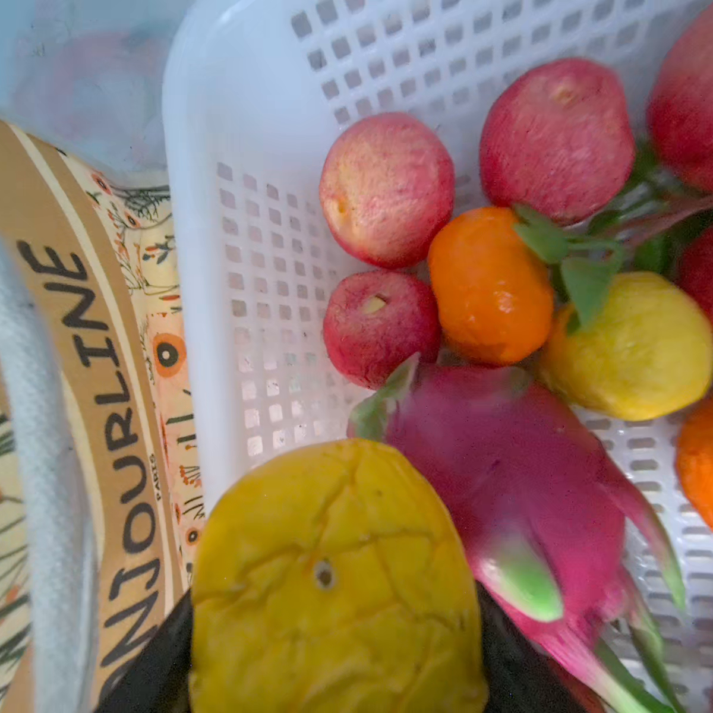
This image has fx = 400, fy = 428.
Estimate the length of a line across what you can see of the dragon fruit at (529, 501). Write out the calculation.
Actual span ≈ 14.9 cm
Edge pixels: (406, 361), (663, 652)
Apparent span = √((663 - 406)² + (652 - 361)²) = 388 px
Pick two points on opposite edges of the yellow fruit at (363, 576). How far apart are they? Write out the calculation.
Actual span ≈ 5.5 cm
Edge pixels: (193, 576), (471, 576)
Apparent span = 471 - 193 = 278 px
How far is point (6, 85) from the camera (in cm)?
34.7
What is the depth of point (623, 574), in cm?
15.9
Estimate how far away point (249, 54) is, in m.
0.15
